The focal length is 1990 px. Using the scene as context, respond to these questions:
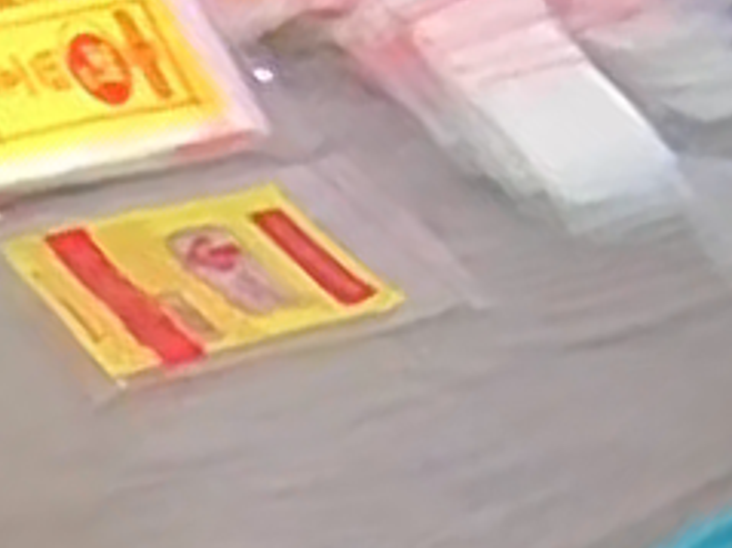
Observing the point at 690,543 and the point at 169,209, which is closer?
the point at 690,543

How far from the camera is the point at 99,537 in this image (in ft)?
2.020

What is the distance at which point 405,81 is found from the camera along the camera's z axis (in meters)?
0.827

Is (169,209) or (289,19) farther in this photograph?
(289,19)

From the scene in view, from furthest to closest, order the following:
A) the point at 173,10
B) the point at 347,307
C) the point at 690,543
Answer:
the point at 173,10 → the point at 347,307 → the point at 690,543

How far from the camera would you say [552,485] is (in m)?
0.676

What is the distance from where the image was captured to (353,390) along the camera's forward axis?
679 millimetres

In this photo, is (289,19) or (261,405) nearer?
(261,405)

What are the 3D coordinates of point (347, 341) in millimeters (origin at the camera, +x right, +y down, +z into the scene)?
(-7, 23, 700)

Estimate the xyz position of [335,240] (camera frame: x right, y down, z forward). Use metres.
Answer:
(-0.012, -0.013, 0.765)

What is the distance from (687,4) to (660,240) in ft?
0.435

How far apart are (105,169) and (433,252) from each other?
0.129 metres

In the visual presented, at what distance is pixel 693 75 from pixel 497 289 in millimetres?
185

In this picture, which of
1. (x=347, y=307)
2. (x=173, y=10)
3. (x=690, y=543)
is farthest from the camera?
(x=173, y=10)

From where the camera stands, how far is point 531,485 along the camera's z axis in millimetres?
673

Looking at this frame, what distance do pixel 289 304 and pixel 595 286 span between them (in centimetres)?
12.2

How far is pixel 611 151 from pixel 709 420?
12.0 cm

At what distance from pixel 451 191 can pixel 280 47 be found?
12.0cm

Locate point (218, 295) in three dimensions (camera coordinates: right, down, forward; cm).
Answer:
(-5.2, 0.8, 71.5)

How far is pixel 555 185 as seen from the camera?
78.7 centimetres

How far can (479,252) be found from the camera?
0.777 metres

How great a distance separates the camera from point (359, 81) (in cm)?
84.6

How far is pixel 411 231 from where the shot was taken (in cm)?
78.3
